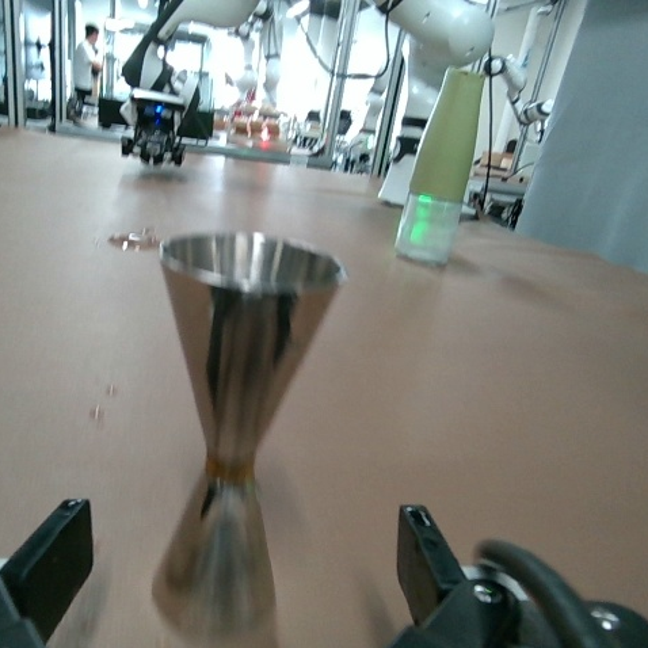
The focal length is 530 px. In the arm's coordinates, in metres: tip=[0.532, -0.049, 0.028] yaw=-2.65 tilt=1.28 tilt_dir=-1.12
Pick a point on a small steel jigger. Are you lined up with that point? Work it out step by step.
Small steel jigger: at (248, 340)
Where the gripper would land if lowered vertically: (236, 599)
Error right in the picture ≈ -0.006 m (measured in the arm's xy plane; from this camera angle, the point appears right of the landing spot)
Error up in the picture ≈ 0.019 m
Picture right, in the arm's axes = (cos(yaw), sin(yaw)) = (cos(-2.65), sin(-2.65)) = (-0.882, -0.472)
Picture up, in the arm's axes = (-sin(yaw), cos(yaw)) = (0.472, -0.882)
Move = error right · picture right + error up · picture up = -0.006 · (-0.882, -0.472) + 0.019 · (0.472, -0.882) = (0.014, -0.014) m
New position = tip + move = (0.532, -0.049) + (0.014, -0.014) = (0.546, -0.063) m
Distance to move = √(0.014² + (-0.014)²) = 0.01980 m
Lined up (within 0.02 m)? 0.01980 < 0.02, so yes
